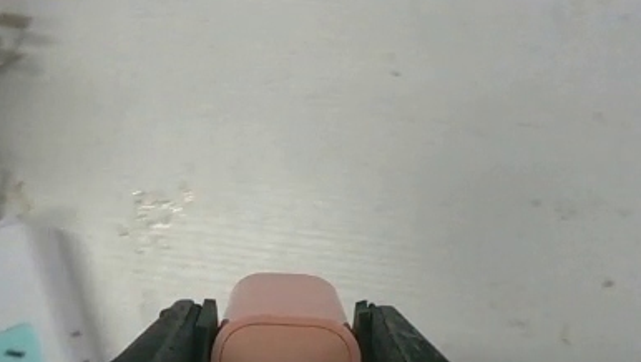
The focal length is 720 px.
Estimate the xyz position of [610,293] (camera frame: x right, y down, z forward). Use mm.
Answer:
(125, 49, 312)

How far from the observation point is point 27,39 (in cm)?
35.2

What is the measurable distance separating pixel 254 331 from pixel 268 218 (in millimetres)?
207

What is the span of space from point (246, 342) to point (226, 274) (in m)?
0.20

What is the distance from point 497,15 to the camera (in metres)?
0.34

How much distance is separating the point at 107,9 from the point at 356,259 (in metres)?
0.17

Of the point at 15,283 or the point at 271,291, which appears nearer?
the point at 271,291

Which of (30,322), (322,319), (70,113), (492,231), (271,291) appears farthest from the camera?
(70,113)

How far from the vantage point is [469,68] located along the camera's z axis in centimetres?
33.5

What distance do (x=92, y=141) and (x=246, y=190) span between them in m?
0.08

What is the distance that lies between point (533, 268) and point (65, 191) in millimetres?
216

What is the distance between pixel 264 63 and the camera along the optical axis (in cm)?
34.1

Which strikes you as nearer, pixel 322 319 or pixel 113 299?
pixel 322 319

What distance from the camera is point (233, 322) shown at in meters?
0.12

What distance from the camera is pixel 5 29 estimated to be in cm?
34.0

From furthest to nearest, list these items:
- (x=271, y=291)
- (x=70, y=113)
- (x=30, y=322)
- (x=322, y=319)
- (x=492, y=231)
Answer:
1. (x=70, y=113)
2. (x=492, y=231)
3. (x=30, y=322)
4. (x=271, y=291)
5. (x=322, y=319)

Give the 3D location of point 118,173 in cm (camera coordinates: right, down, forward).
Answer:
(-9.5, -0.3, 33.5)

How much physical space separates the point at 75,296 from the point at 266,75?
0.13m

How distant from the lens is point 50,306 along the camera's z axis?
0.29m

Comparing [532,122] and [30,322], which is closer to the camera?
[30,322]

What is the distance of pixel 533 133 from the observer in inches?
12.90

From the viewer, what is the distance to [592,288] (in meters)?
0.31

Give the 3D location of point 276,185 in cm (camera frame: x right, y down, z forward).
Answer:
(-2.0, 0.2, 33.0)
